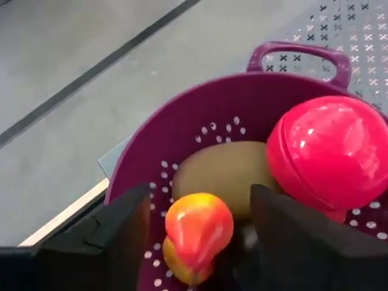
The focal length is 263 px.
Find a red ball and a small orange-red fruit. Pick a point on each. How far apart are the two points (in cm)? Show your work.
Red ball: pixel (332, 153), depth ≈ 10.8 cm
Small orange-red fruit: pixel (198, 228), depth ≈ 11.2 cm
Gap in the image plane ≈ 6.4 cm
Depth gap = 11.2 - 10.8 = 0.4 cm
Total distance = √(gap in the image plane² + depth gap²) = √(6.4² + 0.4²) = 6.4 cm
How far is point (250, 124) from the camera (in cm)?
16.3
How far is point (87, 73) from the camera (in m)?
1.643
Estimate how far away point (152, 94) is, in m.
1.469
